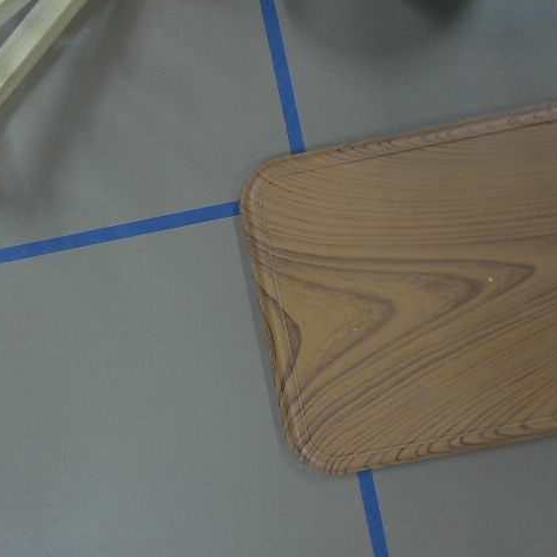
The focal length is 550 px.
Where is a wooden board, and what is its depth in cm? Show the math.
Pixel: (432, 264)
Edge pixels: (420, 132), (483, 446)
Apparent size = √((483 − 420)² + (446 − 132)²) = 320 px
Actual size ≈ 20.8 cm
Distance from the camera = focal length × actual size ÷ apparent size = 550 × 20.8 ÷ 320 = 35.8 cm
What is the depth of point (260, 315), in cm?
37.3
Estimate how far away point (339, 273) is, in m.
0.360
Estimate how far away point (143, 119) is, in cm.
38.2
